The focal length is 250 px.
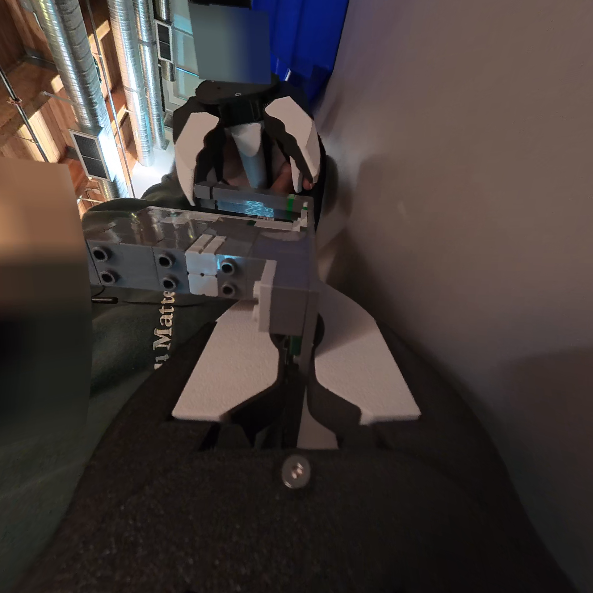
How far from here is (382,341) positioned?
0.282 ft

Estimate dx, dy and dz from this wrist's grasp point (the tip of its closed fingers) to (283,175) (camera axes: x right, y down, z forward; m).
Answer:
(-0.012, -0.110, 0.100)

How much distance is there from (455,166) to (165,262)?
12.8 cm

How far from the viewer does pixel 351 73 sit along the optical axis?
24.2 centimetres

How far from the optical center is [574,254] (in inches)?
2.78

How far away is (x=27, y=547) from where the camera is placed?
18.1 centimetres

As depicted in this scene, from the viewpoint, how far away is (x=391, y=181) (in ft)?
0.515

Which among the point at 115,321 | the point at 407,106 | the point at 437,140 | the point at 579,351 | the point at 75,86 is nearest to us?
the point at 579,351

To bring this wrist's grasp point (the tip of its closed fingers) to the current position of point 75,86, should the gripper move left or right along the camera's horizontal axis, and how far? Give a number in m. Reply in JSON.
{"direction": "left", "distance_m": 2.581}

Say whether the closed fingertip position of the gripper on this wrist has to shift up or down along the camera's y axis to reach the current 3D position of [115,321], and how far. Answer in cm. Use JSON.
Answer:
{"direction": "down", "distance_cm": 3.4}

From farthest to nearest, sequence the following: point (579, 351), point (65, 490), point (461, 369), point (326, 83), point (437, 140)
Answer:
point (326, 83) → point (65, 490) → point (437, 140) → point (461, 369) → point (579, 351)

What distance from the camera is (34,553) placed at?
0.180 meters

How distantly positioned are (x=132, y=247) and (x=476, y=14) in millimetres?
180

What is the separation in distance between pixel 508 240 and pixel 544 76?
5.6cm

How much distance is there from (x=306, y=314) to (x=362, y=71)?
10.20 inches

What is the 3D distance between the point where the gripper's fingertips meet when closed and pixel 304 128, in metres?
0.116

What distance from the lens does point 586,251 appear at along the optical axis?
68 millimetres

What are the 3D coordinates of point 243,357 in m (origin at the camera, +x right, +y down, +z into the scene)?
(-0.017, 0.020, 0.080)

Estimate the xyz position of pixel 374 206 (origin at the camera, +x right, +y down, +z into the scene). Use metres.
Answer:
(0.054, -0.062, 0.171)

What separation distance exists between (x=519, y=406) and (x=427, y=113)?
14.5cm

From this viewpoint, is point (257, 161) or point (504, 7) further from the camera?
point (257, 161)

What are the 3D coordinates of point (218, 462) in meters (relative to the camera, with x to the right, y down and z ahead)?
(-0.016, 0.034, 0.051)

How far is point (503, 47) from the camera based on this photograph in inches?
3.92

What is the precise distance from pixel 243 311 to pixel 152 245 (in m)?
0.039

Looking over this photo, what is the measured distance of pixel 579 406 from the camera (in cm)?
6.5

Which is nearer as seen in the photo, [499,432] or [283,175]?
[499,432]
